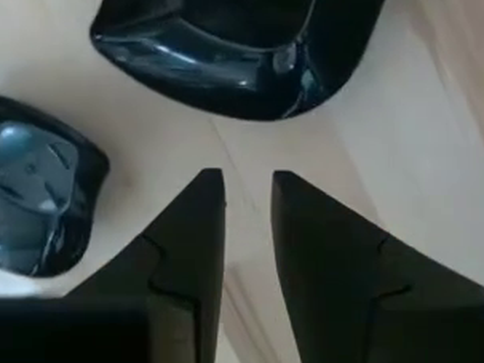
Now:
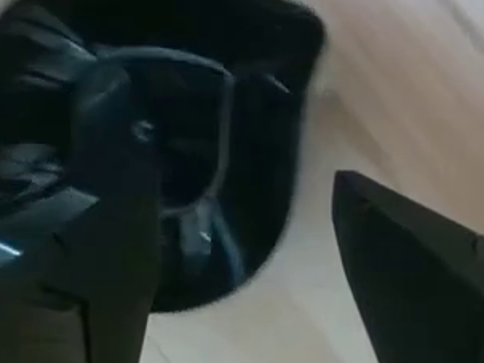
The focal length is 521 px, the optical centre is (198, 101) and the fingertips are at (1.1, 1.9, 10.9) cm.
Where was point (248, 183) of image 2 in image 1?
[336, 36]
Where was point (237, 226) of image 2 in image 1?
[317, 64]
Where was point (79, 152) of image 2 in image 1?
out of view
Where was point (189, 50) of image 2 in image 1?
out of view
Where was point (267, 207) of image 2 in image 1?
[343, 57]
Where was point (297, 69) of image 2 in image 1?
out of view
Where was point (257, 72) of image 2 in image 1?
out of view
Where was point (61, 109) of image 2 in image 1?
out of view
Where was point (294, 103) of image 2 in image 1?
out of view
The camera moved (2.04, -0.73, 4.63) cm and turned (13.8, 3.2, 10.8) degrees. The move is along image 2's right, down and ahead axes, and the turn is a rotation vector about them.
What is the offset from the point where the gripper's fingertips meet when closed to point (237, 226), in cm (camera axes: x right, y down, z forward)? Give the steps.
Match in image 1: (317, 64)
Lens distortion: small
Corrected for the turn = (317, 64) rotated by (-13.8, -3.2, -10.8) degrees = (290, 170)
Parallax in y = 170 - 226 = -56 px
Pixels from centre = 170 - 101 = 69 px
Depth = (focal length × move down - pixels from centre × move ahead) / parallax = (521 × (-0.73) - 69 × 4.63) / (-56) = (-380.33 - 319.47) / (-56) = -699.8 / (-56) = 12.5 cm
Right of the camera = (x - centre x) × depth / focal length = (237 - 198) × 12.5 / 521 = 0.9 cm
Down from the camera = (y - centre y) × depth / focal length = (226 - 101) × 12.5 / 521 = 3.0 cm
Offset = (right, down, depth) - fingertips = (0.9, 3.0, 12.5) - (1.1, 1.9, 10.9) = (-0.2, 1.1, 1.6) cm
If I closed now, would that point be between the fingertips? maybe
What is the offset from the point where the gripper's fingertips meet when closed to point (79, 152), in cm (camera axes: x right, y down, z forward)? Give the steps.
Match in image 1: out of view, so can't triangulate
Depth by eye ≈ 12.7 cm
Right of the camera = (x - centre x) × depth / focal length = (79 - 198) × 12.7 / 521 = -2.9 cm
Down from the camera = (y - centre y) × depth / focal length = (152 - 101) × 12.7 / 521 = 1.2 cm
Offset = (right, down, depth) - fingertips = (-2.9, 1.2, 12.7) - (1.1, 1.9, 10.9) = (-4.0, -0.7, 1.8) cm
If I closed now, would that point be between the fingertips? no
